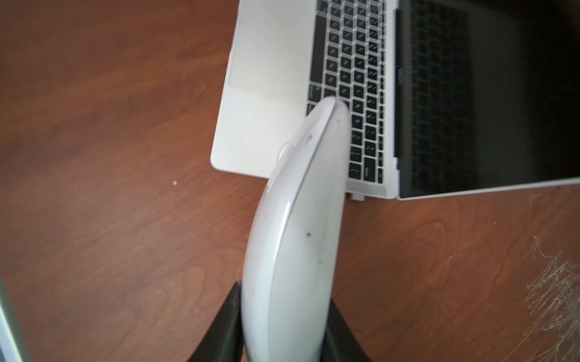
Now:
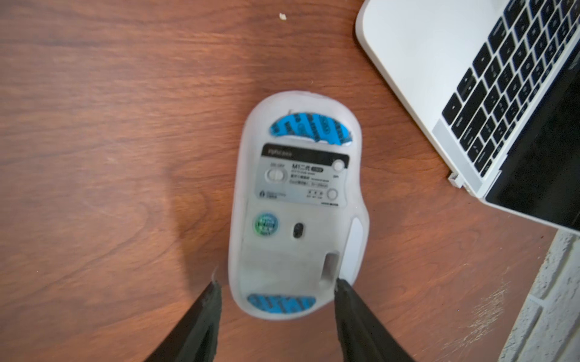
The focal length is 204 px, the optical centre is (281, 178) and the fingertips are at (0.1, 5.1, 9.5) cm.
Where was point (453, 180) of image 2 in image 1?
[352, 198]
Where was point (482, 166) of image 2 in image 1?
[374, 176]
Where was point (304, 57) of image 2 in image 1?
[194, 192]
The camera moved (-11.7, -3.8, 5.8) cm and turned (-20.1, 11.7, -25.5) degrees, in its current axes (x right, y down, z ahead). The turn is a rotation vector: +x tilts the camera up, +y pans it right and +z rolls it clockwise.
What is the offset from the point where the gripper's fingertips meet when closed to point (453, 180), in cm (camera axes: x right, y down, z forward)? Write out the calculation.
Same point in image 1: (352, 198)
Lens distortion: small
With the camera's turn undone = (352, 198) rotated by (20.1, -11.7, 25.5) degrees = (310, 147)
Disparity in x = 310 - 453 = -143 px
Pixels from centre = 310 - 281 = 29 px
Depth = (focal length * move right - pixels from centre * move ahead) / disparity = (204 * (-11.7) - 29 * 5.8) / (-143) = (-2386.8 - 168.2) / (-143) = -2555 / (-143) = 17.9 cm
Right of the camera = (x - centre x) * depth / focal length = (453 - 281) * 17.9 / 204 = 15.1 cm
Down from the camera = (y - centre y) * depth / focal length = (180 - 178) * 17.9 / 204 = 0.2 cm
From the fingertips = (right, down, depth) - fingertips = (15.1, 0.2, 17.9) - (0.1, 5.1, 9.5) = (15.0, -4.9, 8.4) cm
Between the fingers? no
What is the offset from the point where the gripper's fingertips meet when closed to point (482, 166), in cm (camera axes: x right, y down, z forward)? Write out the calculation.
Same point in image 1: (374, 176)
Lens distortion: small
With the camera's turn undone = (374, 176) rotated by (20.1, -11.7, 25.5) degrees = (338, 137)
Disparity in x = 338 - 482 = -144 px
Pixels from centre = 338 - 281 = 57 px
Depth = (focal length * move right - pixels from centre * move ahead) / disparity = (204 * (-11.7) - 57 * 5.8) / (-144) = (-2386.8 - 330.6) / (-144) = -2717.4 / (-144) = 18.9 cm
Right of the camera ~ 18.8 cm
Down from the camera ~ -1.0 cm
From the fingertips = (right, down, depth) - fingertips = (18.8, -1.0, 18.9) - (0.1, 5.1, 9.5) = (18.7, -6.1, 9.4) cm
Between the fingers? no
